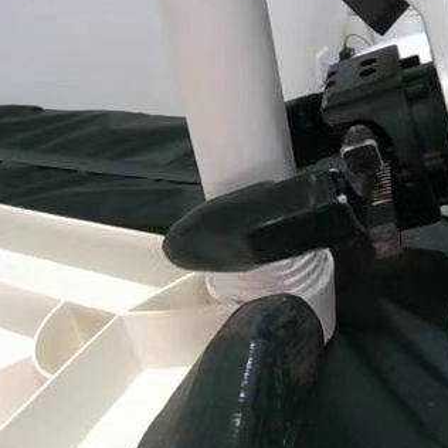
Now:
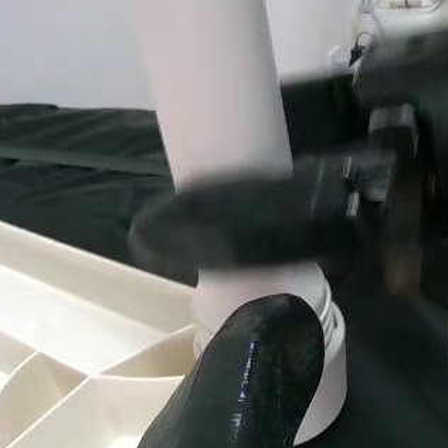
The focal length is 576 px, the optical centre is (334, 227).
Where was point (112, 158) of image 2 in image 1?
[95, 159]
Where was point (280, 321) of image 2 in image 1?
on the gripper
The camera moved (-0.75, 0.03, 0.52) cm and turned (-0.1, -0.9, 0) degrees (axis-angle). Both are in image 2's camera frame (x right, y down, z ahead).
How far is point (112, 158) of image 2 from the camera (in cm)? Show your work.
Same point in image 1: (95, 159)
Lens distortion: small
With the camera's turn undone = (95, 159) rotated by (0.1, 0.9, 0) degrees = (105, 158)
Parallax in x = 105 − 112 = -7 px, too small to triangulate
Depth by eye ≈ 46.3 cm
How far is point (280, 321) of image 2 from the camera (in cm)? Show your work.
Same point in image 1: it moves with the camera, so can't triangulate
Depth by eye ≈ 8.8 cm
